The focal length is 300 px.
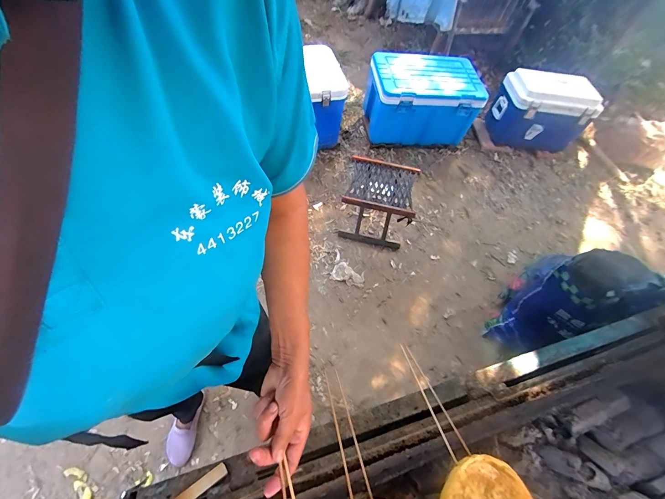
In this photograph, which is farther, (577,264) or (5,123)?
(577,264)

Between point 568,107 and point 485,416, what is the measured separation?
1968 millimetres

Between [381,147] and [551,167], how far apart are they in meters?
1.052

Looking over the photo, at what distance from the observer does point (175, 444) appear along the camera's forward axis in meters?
1.039

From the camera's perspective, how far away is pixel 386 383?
118.5 centimetres

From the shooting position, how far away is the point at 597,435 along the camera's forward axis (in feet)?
1.544

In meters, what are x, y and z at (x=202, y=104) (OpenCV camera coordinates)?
(-0.072, -0.081, 0.168)

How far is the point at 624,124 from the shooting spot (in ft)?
6.409

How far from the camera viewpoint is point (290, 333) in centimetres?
40.8

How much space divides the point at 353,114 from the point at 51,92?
75.82 inches

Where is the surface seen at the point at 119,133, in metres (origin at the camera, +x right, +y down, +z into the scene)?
(-0.105, -0.057, 0.150)

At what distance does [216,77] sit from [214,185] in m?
0.064

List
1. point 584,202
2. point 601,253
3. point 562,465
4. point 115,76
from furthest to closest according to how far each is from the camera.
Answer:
1. point 584,202
2. point 601,253
3. point 562,465
4. point 115,76

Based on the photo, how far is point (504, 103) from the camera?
1690 millimetres

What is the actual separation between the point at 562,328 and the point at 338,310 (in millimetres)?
811

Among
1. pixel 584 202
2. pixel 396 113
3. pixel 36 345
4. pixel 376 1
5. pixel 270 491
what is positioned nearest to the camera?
pixel 36 345

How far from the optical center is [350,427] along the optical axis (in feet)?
2.126

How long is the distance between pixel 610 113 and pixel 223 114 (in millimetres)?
2795

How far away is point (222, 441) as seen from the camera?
1074 millimetres

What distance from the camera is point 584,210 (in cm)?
165.7

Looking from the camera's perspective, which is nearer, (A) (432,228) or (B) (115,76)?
(B) (115,76)

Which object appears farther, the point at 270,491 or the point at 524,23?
the point at 524,23

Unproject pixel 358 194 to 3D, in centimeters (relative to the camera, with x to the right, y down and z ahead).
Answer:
(11.6, -24.1, 133.7)
